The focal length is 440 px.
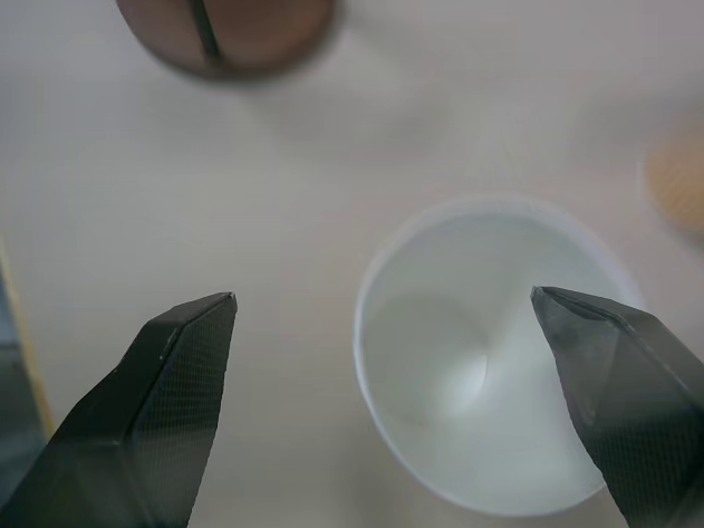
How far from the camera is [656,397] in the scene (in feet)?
0.214

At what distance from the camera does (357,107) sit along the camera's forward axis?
21.8 centimetres

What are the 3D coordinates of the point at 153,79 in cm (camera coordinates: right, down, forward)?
(-9.5, -8.8, 20.7)

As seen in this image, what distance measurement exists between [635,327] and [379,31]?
20.7cm

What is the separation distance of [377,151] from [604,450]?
0.165 metres

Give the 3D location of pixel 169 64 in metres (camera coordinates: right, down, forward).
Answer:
(-0.088, -0.096, 0.208)

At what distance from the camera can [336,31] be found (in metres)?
0.225

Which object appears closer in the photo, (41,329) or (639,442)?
(639,442)

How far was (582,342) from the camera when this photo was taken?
82 millimetres

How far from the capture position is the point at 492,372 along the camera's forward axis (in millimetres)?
171

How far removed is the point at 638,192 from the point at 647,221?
16mm

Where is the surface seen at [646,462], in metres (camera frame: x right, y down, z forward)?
(0.046, 0.031, 0.068)

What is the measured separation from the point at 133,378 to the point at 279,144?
6.41 inches

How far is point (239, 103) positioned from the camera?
0.210 meters

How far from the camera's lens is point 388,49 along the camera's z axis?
0.227 metres

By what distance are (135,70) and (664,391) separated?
0.234m

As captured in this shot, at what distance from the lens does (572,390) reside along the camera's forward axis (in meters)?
0.086

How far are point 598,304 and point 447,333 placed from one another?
96 mm

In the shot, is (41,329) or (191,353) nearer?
(191,353)

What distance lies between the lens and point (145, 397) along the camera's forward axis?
2.37 inches

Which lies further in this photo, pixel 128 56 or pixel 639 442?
pixel 128 56
